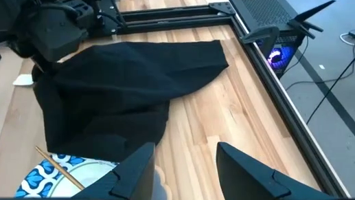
the small bunched peak near <42, 75> left-right offset from the gripper axis (m; positive means right) = -0.210
the small bunched peak near <42, 75> offset from the gripper tips along pointing direction (m) = 0.256
